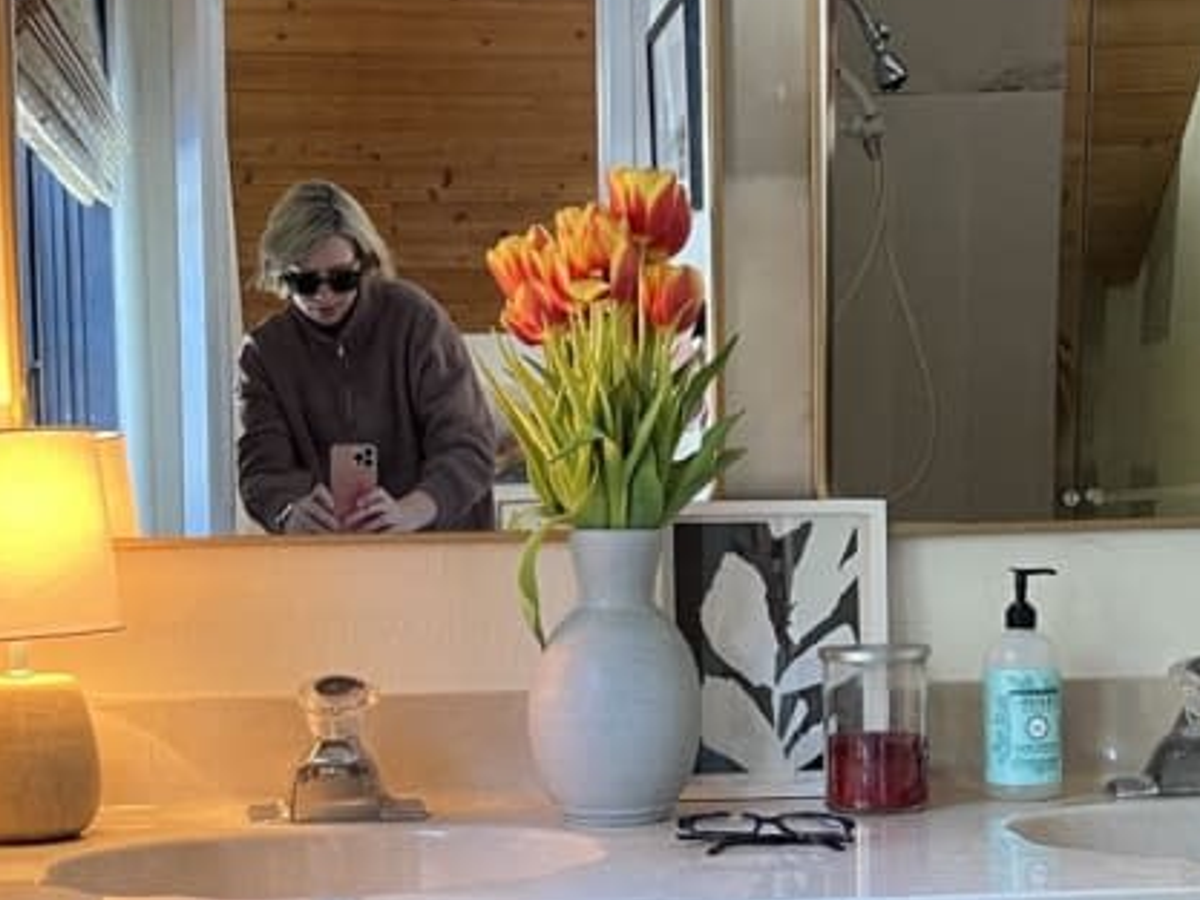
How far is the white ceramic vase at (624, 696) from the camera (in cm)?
211.3
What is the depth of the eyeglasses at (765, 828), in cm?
203.5
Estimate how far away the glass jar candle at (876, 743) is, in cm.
222.1
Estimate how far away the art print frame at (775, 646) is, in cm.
231.1
